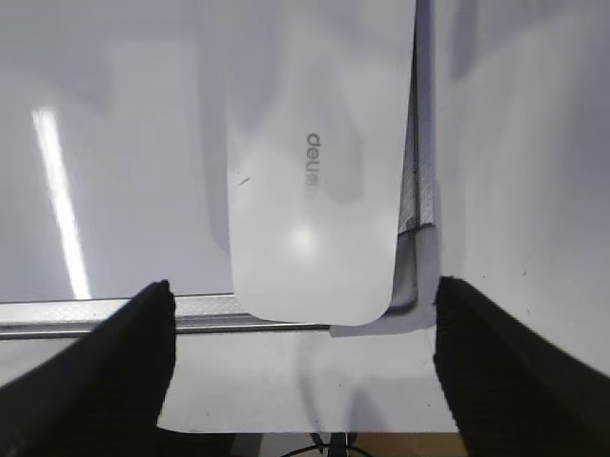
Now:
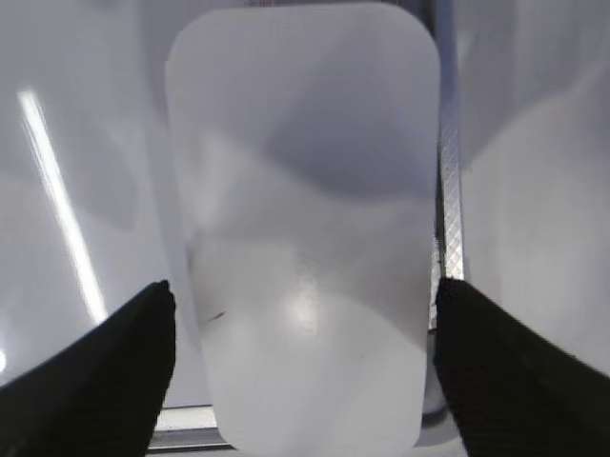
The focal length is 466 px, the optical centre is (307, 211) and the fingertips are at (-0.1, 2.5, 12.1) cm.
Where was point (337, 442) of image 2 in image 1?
[327, 304]
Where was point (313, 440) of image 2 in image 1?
[310, 300]
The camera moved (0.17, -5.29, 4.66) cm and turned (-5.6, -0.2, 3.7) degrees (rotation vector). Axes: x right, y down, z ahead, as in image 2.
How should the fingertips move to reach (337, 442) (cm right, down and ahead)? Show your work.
Match in image 1: (327, 304)
Lens distortion: small
Corrected for the turn = (327, 304) rotated by (5.6, 0.2, -3.7) degrees = (333, 256)
Shift in y = 256 − 442 = -186 px
Pixels from centre = 256 − 211 = 45 px
Depth = (focal length × move down − pixels from centre × move ahead) / shift = (466 × (-5.29) − 45 × 4.66) / (-186) = (-2465.14 − 209.7) / (-186) = -2674.84 / (-186) = 14.4 cm
Right of the camera = (x − centre x) × depth / focal length = (337 − 307) × 14.4 / 466 = 0.9 cm
Down from the camera = (y − centre y) × depth / focal length = (442 − 211) × 14.4 / 466 = 7.1 cm
Offset = (right, down, depth) − fingertips = (0.9, 7.1, 14.4) − (-0.1, 2.5, 12.1) = (1.0, 4.6, 2.3) cm
Between the fingers? no
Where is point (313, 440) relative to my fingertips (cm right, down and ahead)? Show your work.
Match in image 1: (310, 300)
Lens distortion: small
Corrected for the turn = (310, 300) rotated by (5.6, 0.2, -3.7) degrees = (316, 253)
Shift in y = 253 − 440 = -187 px
Pixels from centre = 253 − 211 = 42 px
Depth = (focal length × move down − pixels from centre × move ahead) / shift = (466 × (-5.29) − 42 × 4.66) / (-187) = (-2465.14 − 195.72) / (-187) = -2660.86 / (-187) = 14.2 cm
Right of the camera = (x − centre x) × depth / focal length = (313 − 307) × 14.2 / 466 = 0.2 cm
Down from the camera = (y − centre y) × depth / focal length = (440 − 211) × 14.2 / 466 = 7.0 cm
Offset = (right, down, depth) − fingertips = (0.2, 7.0, 14.2) − (-0.1, 2.5, 12.1) = (0.3, 4.5, 2.1) cm
Between the fingers? no
